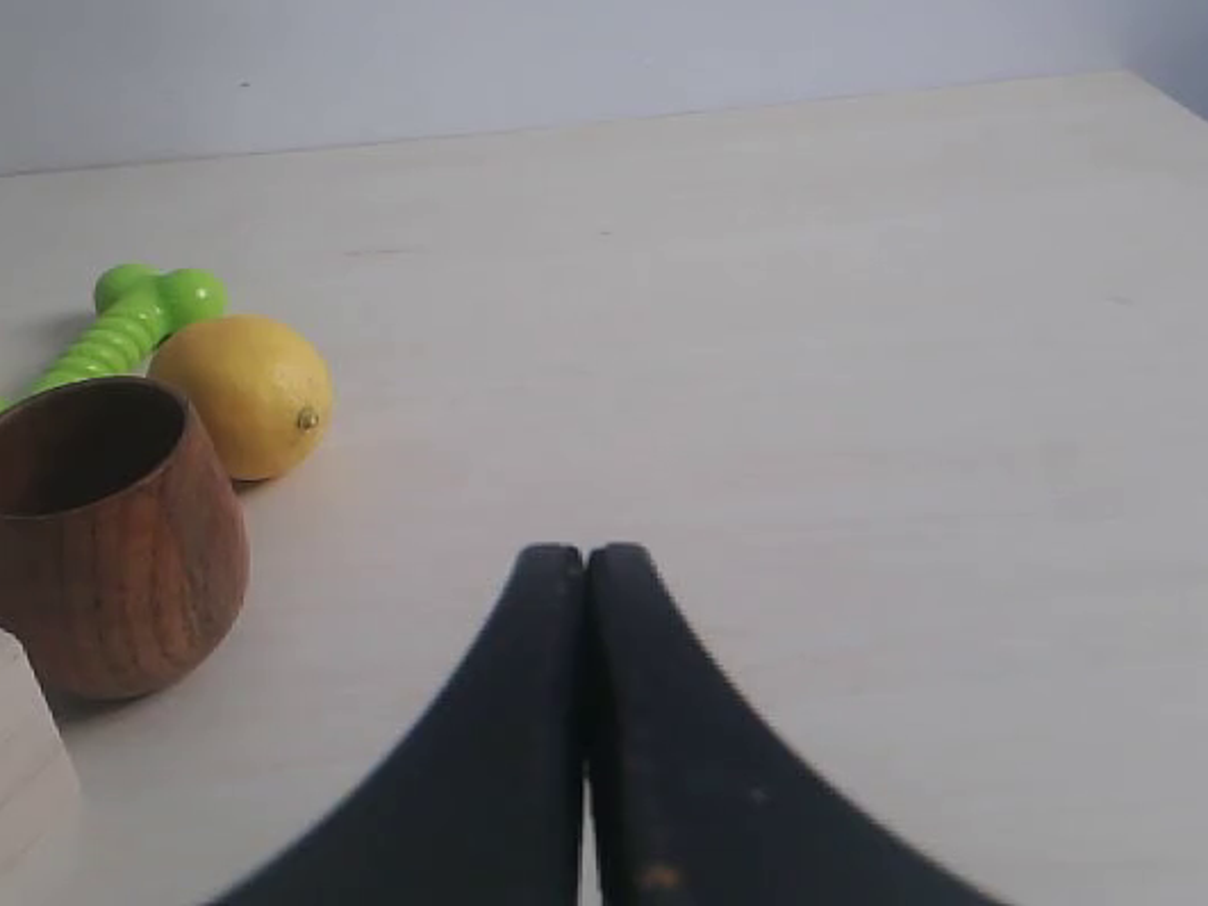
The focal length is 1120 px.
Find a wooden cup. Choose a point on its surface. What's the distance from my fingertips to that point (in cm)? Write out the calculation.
Where the fingertips would meet: pixel (589, 628), depth ≈ 12.0 cm
Wooden cup: pixel (94, 529), depth ≈ 29.0 cm
Forward = object depth − fingertip depth = 29.0 − 12.0 = 17.0 cm
Right of the fingertips ≈ -12.5 cm
Down from the fingertips ≈ 2.2 cm
Straight-line distance = √(forward² + right² + down²) = √(17.0² + (-12.5)² + 2.2²) = 21.2 cm
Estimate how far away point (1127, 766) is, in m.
0.294
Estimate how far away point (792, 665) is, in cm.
32.8
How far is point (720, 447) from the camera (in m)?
0.415
